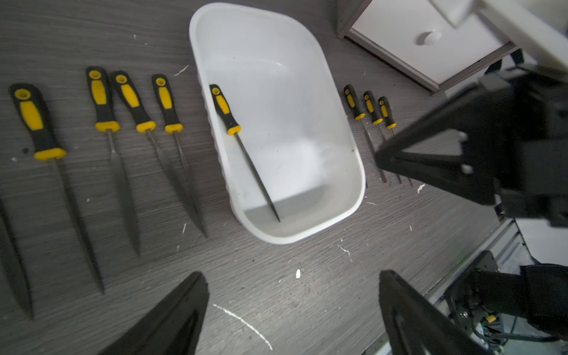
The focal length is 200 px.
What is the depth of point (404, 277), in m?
0.32
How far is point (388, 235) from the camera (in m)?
0.33
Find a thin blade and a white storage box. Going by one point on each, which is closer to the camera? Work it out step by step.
Thin blade: at (251, 165), depth ≈ 24.0 cm
White storage box: at (257, 52), depth ≈ 27.8 cm
Comparison: 24.0 < 27.8
Answer: thin blade
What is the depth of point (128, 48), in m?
0.22
